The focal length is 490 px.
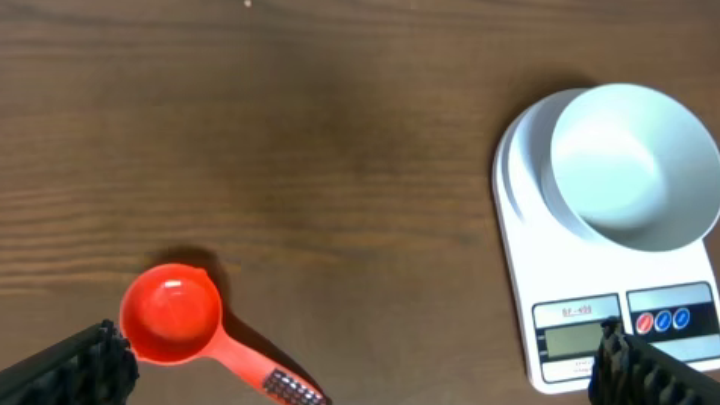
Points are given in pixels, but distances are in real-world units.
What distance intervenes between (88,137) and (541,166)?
1.143 feet

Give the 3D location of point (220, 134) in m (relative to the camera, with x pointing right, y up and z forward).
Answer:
(-0.112, 0.055, 0.396)

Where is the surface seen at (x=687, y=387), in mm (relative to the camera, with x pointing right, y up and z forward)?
(49, -28, 74)

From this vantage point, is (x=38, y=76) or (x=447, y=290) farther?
(x=38, y=76)

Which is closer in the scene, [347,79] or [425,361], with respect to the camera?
[425,361]

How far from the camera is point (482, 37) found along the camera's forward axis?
436mm

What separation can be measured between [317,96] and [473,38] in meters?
0.151

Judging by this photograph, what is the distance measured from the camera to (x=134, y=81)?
0.405 m

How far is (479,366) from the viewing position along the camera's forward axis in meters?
0.357

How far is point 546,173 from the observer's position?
32.8cm

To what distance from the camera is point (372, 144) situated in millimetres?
401

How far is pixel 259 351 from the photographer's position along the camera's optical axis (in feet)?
1.153

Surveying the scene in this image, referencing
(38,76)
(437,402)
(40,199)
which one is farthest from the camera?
(38,76)

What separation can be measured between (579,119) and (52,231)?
0.396 m

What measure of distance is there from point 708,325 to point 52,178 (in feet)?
1.653

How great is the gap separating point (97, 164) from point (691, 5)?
555 millimetres

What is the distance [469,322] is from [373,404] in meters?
0.090

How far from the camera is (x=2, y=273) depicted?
1.169 ft

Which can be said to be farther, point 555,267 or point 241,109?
point 241,109

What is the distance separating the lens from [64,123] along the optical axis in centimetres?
39.1

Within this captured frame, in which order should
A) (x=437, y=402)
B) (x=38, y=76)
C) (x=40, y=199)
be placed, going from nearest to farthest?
(x=437, y=402), (x=40, y=199), (x=38, y=76)

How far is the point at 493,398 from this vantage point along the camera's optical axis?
0.352 m

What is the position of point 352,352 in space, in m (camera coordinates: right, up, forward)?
(-0.005, -0.107, 0.355)
